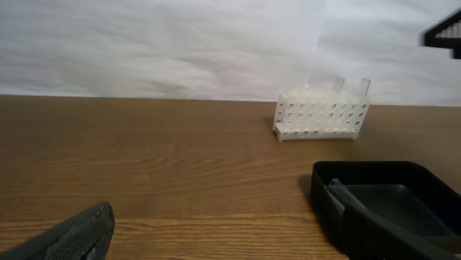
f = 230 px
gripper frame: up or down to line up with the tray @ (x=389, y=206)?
down

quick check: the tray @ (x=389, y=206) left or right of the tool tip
right

